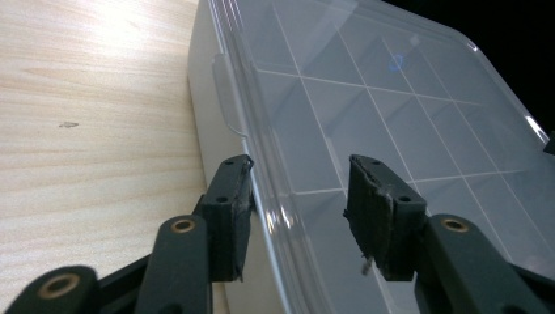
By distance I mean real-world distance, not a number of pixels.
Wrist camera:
- Find the distance between the point at 280,283 and the point at 47,118.
- Around 160 mm, point to point.
- Find the distance between the point at 183,226 and the point at 20,212.
- Around 119 mm, point to point.
- Find the distance between the point at 436,60 and the point at 534,187.
- Around 147 mm, point to point.
- Can you tell how far the point at 280,283 is from the camera?
- Roughly 93 mm from the viewpoint.
- distance from camera to the point at 47,118?
- Around 160 mm.
